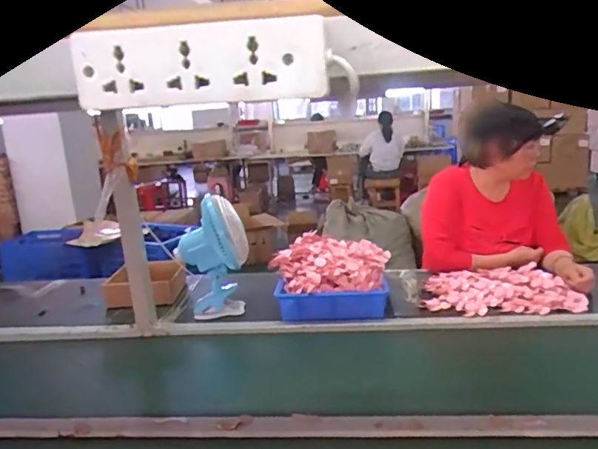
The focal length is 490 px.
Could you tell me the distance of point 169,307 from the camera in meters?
1.406

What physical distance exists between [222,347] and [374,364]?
38.5cm

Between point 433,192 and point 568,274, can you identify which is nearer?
point 568,274

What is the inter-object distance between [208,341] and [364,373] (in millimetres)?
402

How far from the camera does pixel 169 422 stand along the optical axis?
88.7cm

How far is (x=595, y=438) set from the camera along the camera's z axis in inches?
30.21

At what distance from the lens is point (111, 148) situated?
4.078 feet

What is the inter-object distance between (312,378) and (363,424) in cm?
40.5

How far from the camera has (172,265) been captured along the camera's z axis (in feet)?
4.740

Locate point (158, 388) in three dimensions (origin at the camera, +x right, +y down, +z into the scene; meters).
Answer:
(-0.351, 0.408, 1.229)

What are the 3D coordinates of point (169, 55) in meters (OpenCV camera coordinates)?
(-0.085, -0.111, 0.324)

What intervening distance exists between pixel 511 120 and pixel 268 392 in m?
1.002

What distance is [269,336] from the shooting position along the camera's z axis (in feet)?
4.145

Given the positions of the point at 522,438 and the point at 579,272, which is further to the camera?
the point at 579,272

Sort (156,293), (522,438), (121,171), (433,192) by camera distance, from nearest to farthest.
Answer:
(522,438) < (121,171) < (156,293) < (433,192)

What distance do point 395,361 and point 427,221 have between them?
57.2 cm

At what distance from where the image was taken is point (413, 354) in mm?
1189

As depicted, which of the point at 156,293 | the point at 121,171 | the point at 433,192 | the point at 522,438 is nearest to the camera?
the point at 522,438

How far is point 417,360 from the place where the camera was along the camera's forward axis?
3.865 feet

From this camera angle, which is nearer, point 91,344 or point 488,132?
point 91,344

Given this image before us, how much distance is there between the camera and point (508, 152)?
1460 millimetres

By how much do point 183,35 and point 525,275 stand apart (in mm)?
1288

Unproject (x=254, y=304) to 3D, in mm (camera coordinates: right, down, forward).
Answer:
(-126, 231, 1419)
